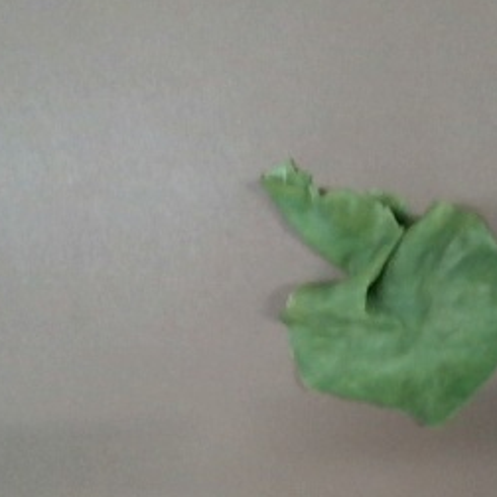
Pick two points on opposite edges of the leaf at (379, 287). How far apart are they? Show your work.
Real size ≈ 9.2 cm
Edges: (350, 399), (401, 207)
Apparent size = √((401 − 350)² + (399 − 207)²) = 199 px
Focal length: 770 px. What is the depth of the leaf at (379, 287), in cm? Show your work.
Depth = focal length × real size ÷ apparent size = 770 × 9.2 ÷ 199 = 35.6 cm
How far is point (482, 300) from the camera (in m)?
0.349
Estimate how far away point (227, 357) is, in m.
0.355
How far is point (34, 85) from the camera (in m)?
0.337
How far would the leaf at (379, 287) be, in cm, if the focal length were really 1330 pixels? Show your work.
Depth = focal length × real size ÷ apparent size = 1330 × 9.2 ÷ 199 = 61.5 cm
